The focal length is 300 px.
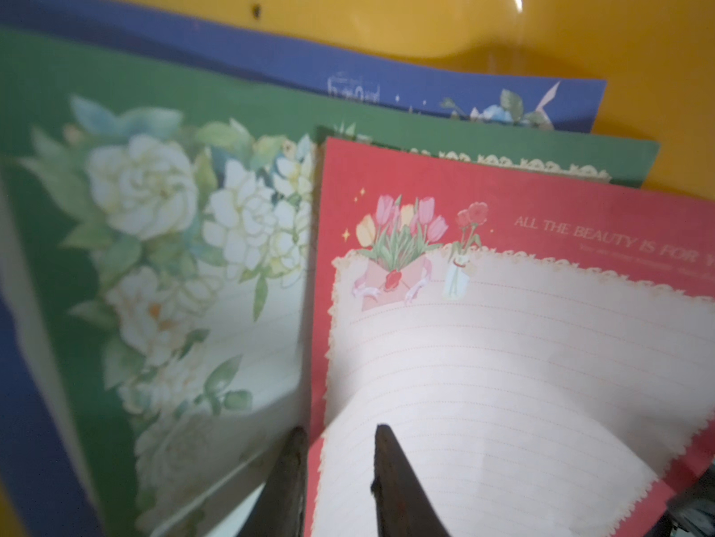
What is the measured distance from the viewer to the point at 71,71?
38 millimetres

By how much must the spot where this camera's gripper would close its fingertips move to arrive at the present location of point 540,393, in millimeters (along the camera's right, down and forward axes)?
(79, -3, 31)

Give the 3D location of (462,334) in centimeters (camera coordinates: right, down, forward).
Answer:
(3.7, 2.2, 11.1)

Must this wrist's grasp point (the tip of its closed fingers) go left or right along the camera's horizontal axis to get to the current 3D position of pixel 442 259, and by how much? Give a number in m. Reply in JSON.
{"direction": "right", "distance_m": 0.033}

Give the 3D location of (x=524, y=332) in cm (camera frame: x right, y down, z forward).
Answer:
(6.2, 2.2, 11.5)

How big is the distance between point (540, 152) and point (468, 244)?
3.5 cm

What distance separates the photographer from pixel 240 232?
0.193ft

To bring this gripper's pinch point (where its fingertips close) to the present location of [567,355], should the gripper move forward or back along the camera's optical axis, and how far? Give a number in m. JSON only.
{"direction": "forward", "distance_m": 0.026}

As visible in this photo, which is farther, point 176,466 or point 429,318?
point 429,318

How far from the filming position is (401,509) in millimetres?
64

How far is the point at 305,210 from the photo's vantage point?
0.070m

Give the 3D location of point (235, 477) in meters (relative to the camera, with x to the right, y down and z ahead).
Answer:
(-0.033, 0.052, 0.079)

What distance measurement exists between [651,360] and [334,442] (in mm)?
117

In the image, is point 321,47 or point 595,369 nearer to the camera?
point 321,47

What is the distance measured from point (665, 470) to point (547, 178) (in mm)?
127

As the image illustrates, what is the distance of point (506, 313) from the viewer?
4.37 inches

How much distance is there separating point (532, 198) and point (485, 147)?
2.3 centimetres

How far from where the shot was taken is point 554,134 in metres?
0.100

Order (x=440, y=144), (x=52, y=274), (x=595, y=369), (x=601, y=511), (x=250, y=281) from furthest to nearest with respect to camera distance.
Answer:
(x=601, y=511)
(x=595, y=369)
(x=440, y=144)
(x=250, y=281)
(x=52, y=274)

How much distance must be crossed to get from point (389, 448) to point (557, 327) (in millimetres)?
79

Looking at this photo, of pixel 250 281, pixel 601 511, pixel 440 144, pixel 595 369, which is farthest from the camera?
pixel 601 511

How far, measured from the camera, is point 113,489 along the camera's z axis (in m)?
0.058

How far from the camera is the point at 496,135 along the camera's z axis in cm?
9.8

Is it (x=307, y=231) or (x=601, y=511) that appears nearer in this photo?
(x=307, y=231)

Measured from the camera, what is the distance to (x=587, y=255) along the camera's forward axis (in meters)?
0.109

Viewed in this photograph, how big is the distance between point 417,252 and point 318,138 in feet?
0.155

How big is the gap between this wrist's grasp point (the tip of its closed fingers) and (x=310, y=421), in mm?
15
